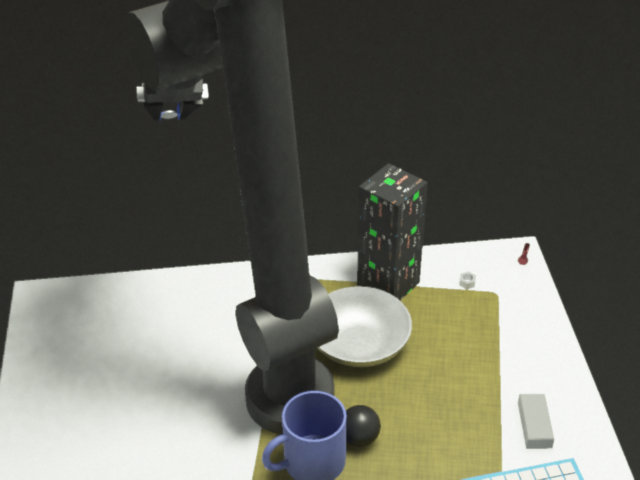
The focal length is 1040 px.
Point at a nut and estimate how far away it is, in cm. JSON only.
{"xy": [467, 277], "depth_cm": 167.9}
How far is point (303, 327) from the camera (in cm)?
134.9
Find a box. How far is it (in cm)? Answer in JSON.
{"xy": [391, 231], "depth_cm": 154.0}
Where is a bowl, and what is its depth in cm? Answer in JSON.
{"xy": [367, 327], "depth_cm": 160.0}
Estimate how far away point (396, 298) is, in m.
1.590
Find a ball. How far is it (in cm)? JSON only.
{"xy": [362, 425], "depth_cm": 140.1}
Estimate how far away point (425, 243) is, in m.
2.819
